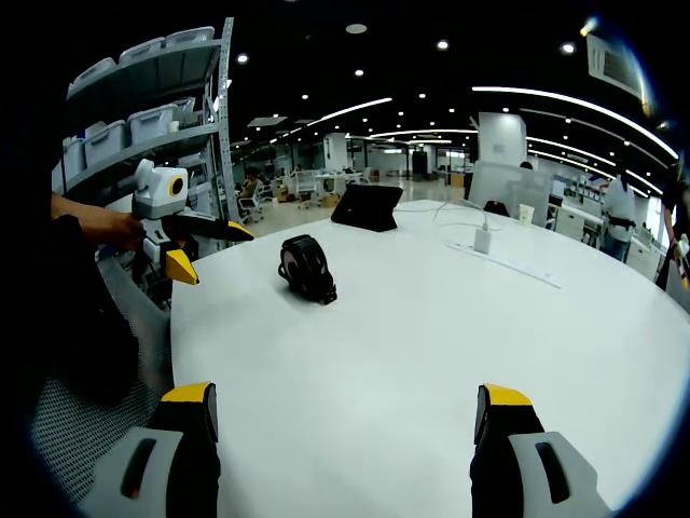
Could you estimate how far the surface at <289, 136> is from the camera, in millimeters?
5001
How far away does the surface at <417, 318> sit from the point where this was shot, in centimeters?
28.2
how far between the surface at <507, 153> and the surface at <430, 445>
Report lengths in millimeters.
5418
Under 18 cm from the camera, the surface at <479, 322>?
no
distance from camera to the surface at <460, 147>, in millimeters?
4641
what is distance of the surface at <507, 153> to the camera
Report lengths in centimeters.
345.4
